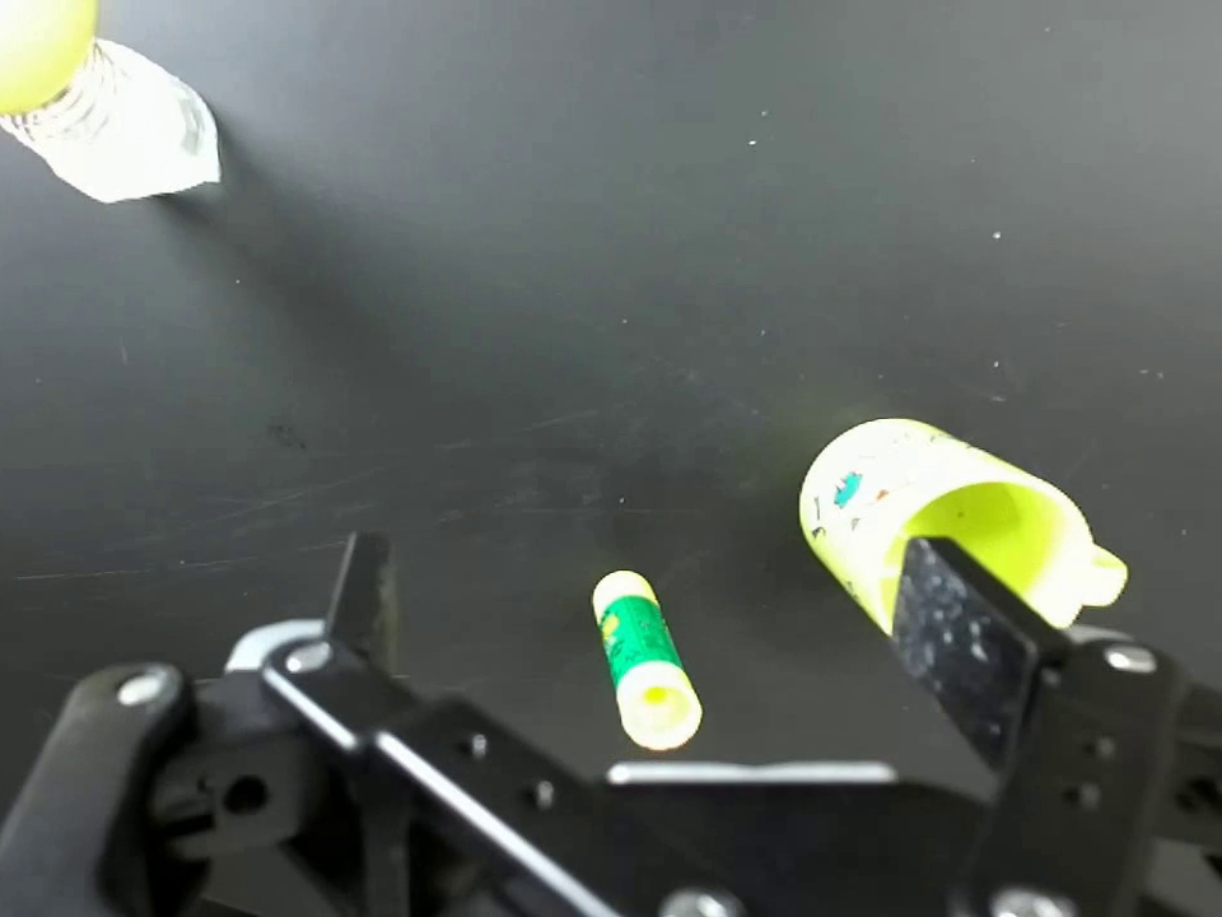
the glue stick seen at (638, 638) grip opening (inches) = 1
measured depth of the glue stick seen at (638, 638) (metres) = 0.40
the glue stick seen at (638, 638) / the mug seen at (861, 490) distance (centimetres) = 11
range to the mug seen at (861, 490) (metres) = 0.40
